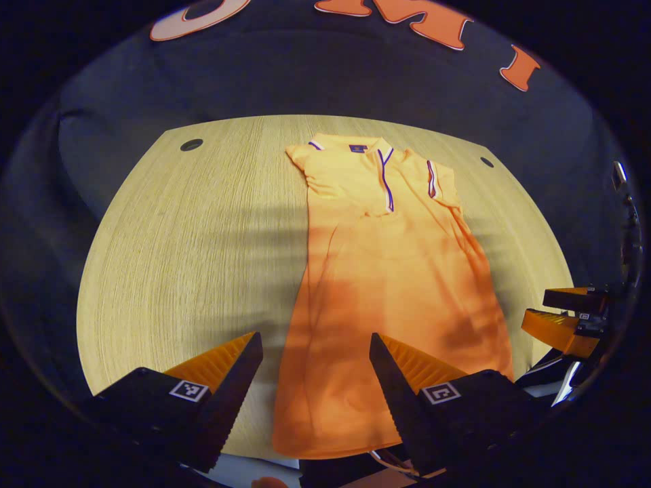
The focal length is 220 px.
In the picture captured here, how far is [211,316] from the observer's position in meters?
0.213

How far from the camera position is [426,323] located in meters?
0.232

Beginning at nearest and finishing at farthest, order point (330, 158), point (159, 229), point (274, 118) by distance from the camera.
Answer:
point (159, 229) → point (330, 158) → point (274, 118)

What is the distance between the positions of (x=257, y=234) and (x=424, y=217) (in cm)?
26.1

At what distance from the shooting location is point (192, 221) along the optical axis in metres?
0.279

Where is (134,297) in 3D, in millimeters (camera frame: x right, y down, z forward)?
(-259, 80, 201)

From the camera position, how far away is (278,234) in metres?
0.284

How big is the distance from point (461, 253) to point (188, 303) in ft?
1.295

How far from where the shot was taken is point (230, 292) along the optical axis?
232 millimetres

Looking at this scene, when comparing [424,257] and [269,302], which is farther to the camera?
[424,257]

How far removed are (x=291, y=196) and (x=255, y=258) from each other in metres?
0.128

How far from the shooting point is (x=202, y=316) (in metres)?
0.210

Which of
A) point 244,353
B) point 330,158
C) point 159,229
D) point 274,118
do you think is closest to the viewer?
point 244,353

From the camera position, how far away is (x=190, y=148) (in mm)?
383

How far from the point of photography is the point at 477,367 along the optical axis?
7.63 inches

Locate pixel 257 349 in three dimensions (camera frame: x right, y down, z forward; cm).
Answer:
(-4.9, 8.7, 13.6)

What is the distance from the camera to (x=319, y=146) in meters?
0.398

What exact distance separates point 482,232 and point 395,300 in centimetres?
25.3

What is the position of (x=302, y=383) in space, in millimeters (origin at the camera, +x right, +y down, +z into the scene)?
(-23, 167, 184)

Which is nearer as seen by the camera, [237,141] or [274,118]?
[237,141]

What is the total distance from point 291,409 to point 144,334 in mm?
207

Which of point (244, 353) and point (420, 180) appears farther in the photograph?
point (420, 180)

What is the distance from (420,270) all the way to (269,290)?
0.199m
